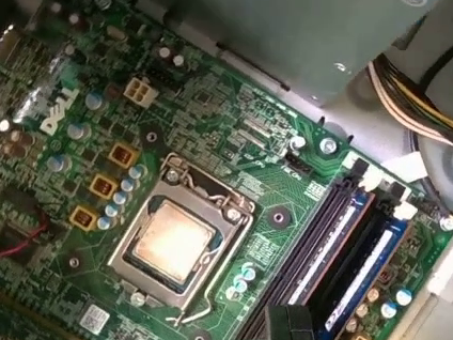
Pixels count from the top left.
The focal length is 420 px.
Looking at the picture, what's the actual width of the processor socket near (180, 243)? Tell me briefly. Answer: Just about 5.0 cm.
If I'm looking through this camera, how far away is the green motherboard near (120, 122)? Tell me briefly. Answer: I'd estimate 21.0 cm.
